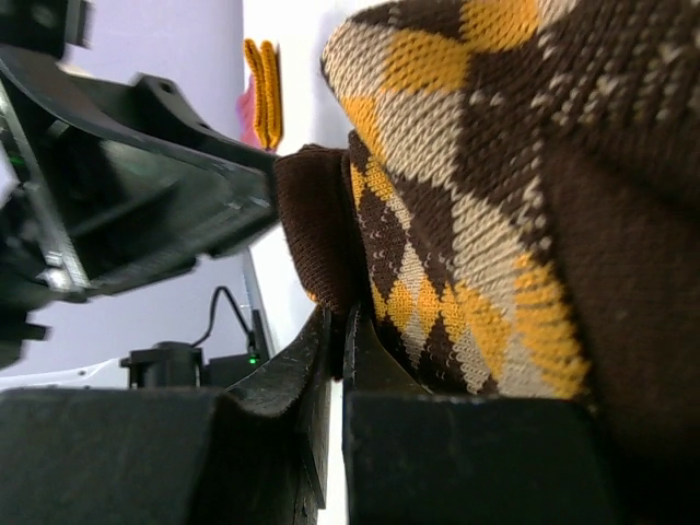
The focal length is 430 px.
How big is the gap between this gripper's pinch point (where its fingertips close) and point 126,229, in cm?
9.5

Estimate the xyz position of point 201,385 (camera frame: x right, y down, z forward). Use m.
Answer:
(-0.176, 0.140, 0.478)

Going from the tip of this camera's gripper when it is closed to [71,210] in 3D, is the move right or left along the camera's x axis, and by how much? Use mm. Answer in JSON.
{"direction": "left", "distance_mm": 106}

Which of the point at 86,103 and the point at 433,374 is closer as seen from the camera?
the point at 433,374

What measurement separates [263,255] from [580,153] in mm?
480

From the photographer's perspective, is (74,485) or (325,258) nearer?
(74,485)

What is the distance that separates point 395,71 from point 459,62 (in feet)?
0.034

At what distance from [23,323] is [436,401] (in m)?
0.307

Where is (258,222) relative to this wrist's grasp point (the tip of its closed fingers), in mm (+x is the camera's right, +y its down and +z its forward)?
(-39, -35, 42)

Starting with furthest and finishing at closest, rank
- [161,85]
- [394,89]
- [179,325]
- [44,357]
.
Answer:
[179,325] > [44,357] > [161,85] > [394,89]

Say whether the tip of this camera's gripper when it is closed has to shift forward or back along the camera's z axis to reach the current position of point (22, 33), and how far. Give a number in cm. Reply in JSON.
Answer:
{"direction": "forward", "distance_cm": 4.7}

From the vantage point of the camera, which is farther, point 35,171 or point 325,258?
point 35,171

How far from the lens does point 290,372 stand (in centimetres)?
8.5

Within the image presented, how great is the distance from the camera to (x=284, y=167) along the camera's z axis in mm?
145

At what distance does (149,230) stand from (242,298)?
1.992 ft

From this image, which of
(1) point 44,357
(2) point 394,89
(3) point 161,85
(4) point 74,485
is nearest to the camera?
(4) point 74,485

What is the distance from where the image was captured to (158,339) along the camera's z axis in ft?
2.502

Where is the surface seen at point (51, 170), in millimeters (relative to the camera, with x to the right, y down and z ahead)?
(-119, -35, 165)

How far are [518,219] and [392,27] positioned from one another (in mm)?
37

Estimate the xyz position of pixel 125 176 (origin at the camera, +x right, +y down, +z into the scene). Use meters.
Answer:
(-0.089, -0.032, 0.163)

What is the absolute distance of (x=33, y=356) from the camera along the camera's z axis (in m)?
0.643

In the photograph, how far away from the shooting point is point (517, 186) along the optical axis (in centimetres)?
6.1

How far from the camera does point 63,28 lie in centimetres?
21.0

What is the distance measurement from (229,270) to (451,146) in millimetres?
736

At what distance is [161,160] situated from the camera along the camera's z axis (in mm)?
155

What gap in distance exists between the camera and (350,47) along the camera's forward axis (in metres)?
0.073

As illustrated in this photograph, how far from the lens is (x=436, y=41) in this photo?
6.6 cm
